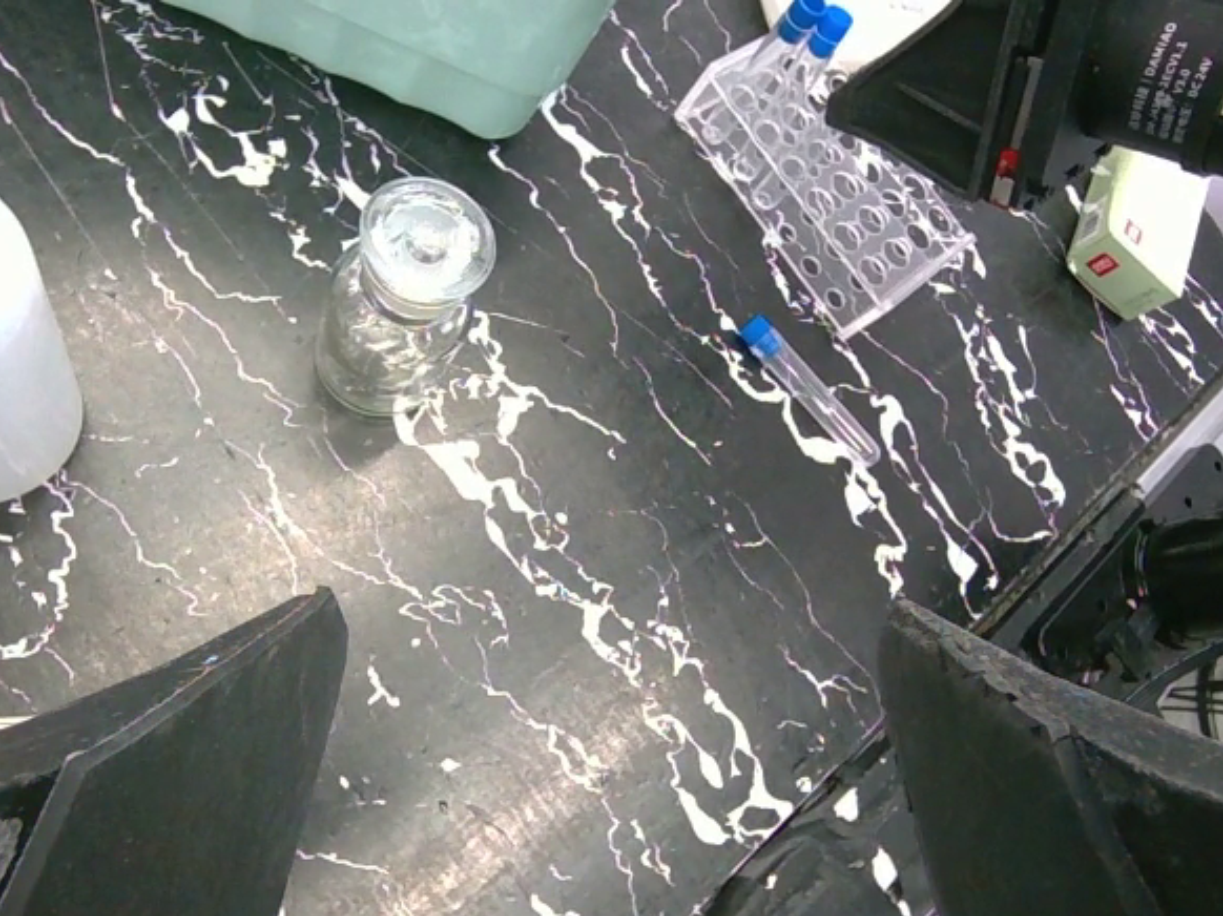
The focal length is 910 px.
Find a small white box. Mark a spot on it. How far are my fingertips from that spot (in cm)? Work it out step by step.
Where the fingertips would meet: pixel (603, 621), depth ≈ 14.9 cm
Small white box: pixel (1144, 194), depth ≈ 50.3 cm
Forward = object depth − fingertip depth = 50.3 − 14.9 = 35.4 cm
Right of the fingertips ≈ 29.6 cm
Down from the fingertips ≈ -19.6 cm
Distance = √(forward² + right² + down²) = √(35.4² + 29.6² + (-19.6)²) = 50.1 cm
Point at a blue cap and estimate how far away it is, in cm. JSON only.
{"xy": [761, 337], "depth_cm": 39.5}
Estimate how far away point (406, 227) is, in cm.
25.2
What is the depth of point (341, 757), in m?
0.29
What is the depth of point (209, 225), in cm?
32.0
